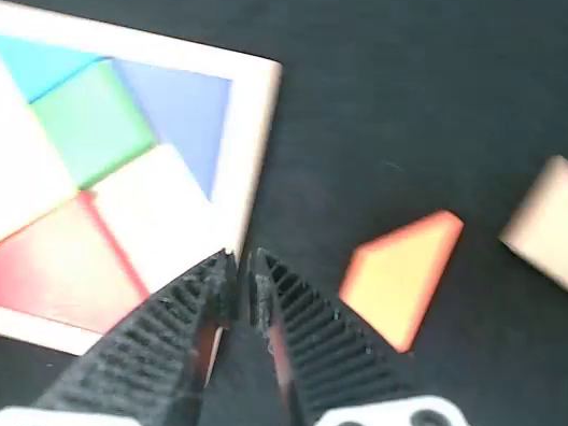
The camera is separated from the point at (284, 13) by 18.2 cm.
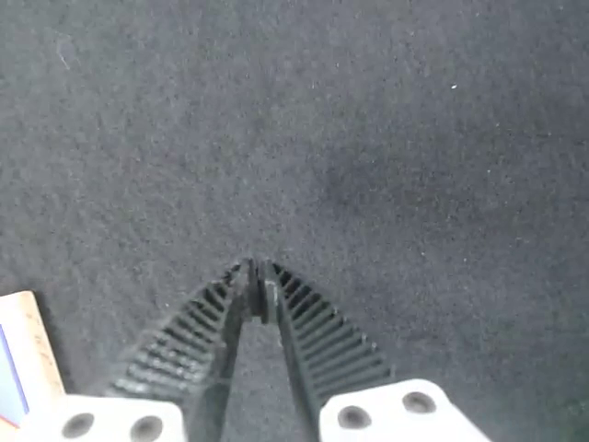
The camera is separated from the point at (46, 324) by 17.2 cm.
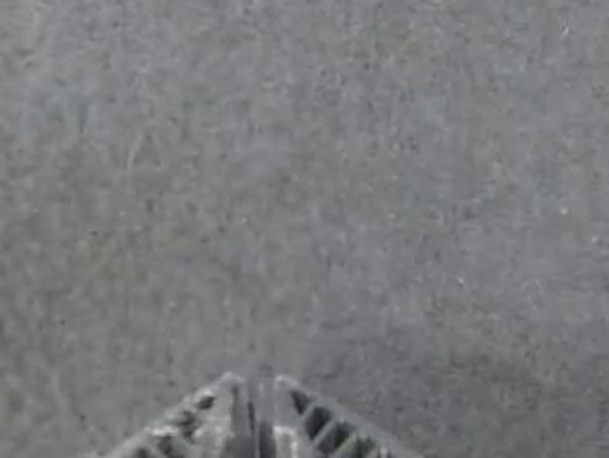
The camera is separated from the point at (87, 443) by 14.1 cm.
